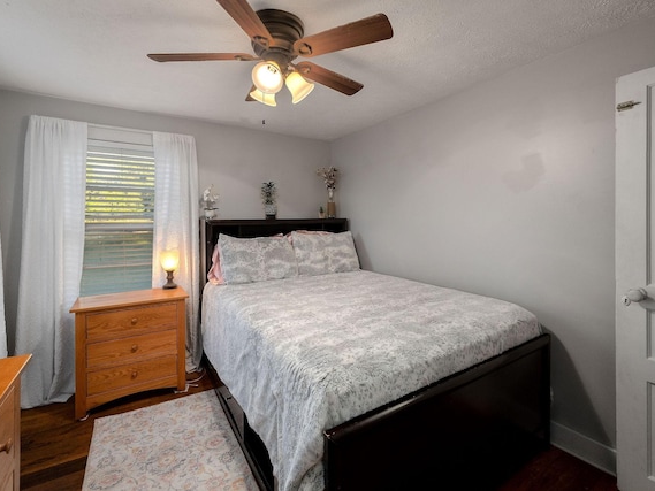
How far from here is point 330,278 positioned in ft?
9.23

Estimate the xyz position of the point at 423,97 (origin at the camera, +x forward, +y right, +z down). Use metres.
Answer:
(2.53, 0.79, -1.23)

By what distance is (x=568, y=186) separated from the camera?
1832 millimetres

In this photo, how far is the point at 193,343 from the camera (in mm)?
2919

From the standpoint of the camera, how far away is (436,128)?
2604 millimetres

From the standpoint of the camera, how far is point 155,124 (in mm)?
2880

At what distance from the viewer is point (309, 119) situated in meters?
3.04

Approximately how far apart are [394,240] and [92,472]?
270cm

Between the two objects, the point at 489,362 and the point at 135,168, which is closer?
the point at 489,362

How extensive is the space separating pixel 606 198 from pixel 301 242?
230 cm

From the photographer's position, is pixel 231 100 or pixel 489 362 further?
pixel 231 100

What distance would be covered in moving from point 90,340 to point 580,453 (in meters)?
3.23

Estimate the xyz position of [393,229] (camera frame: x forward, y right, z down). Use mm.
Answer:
(3084, 665, -161)

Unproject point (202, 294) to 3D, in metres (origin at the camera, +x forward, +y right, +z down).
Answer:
(2.98, -1.20, 0.47)

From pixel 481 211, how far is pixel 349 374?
1776 millimetres

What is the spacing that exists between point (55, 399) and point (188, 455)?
1.41 m

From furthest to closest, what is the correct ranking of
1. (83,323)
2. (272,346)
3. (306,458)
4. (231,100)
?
1. (231,100)
2. (83,323)
3. (272,346)
4. (306,458)

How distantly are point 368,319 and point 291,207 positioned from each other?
7.36 ft

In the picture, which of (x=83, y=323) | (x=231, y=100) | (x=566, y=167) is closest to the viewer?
(x=566, y=167)

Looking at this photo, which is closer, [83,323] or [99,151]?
[83,323]

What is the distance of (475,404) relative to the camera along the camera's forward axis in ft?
4.58

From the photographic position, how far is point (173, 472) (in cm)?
169

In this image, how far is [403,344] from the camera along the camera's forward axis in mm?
1323
